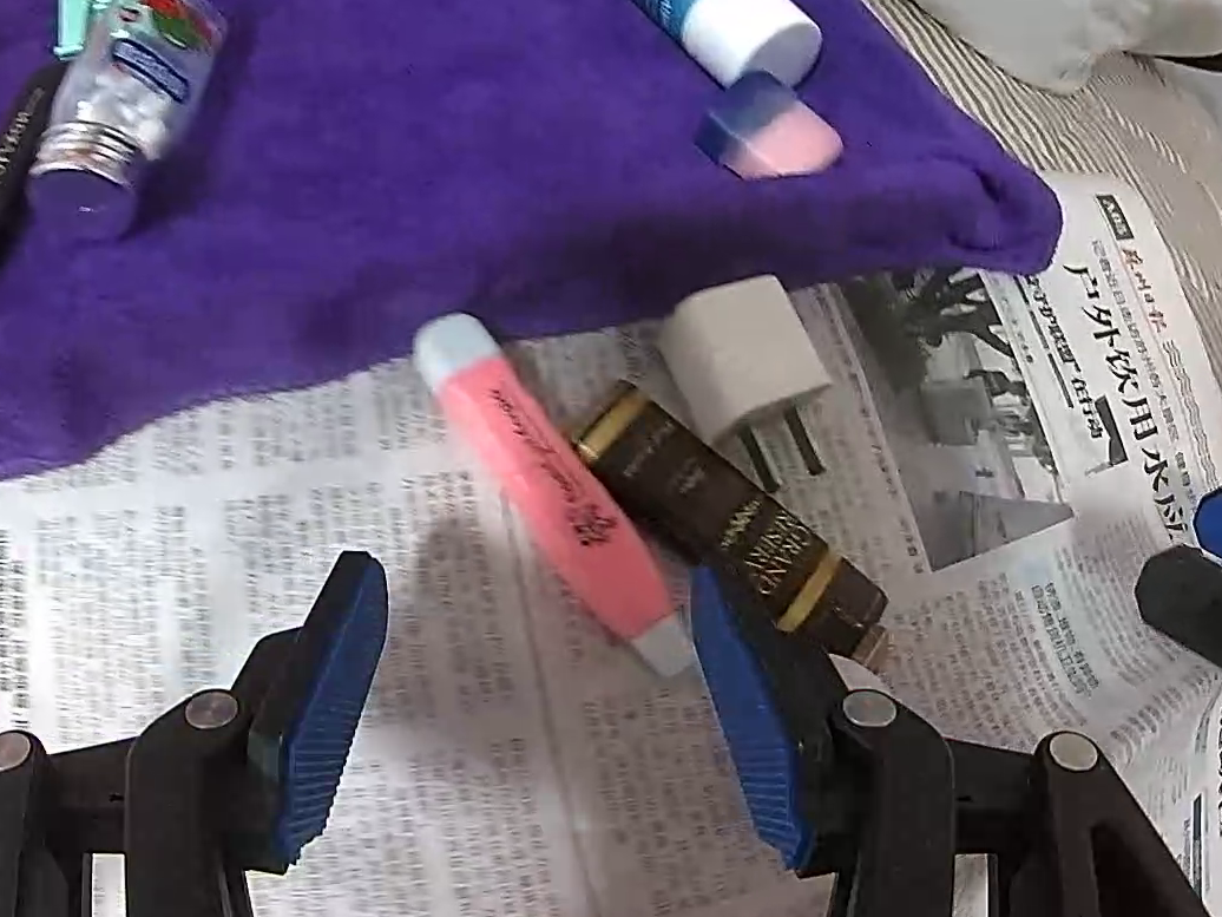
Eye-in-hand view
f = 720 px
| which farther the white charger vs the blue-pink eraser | the blue-pink eraser |
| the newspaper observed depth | 0.132 meters |
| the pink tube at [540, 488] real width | 0.017 meters |
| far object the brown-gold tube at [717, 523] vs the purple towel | the purple towel |
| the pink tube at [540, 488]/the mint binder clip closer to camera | the pink tube |
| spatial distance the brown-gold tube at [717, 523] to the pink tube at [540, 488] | 0.038 meters |
